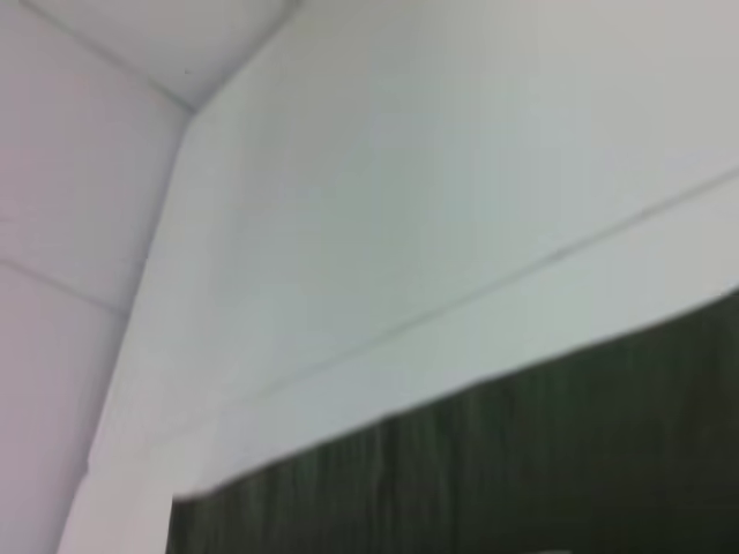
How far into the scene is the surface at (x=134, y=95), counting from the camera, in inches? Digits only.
45.2
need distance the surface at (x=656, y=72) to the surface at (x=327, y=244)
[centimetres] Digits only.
31.7
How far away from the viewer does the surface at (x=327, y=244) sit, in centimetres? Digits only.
63.3
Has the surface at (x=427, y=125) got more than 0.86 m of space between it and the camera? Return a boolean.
False
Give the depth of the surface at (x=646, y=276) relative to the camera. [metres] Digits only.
0.356
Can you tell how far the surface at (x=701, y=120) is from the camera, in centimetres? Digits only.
37.0
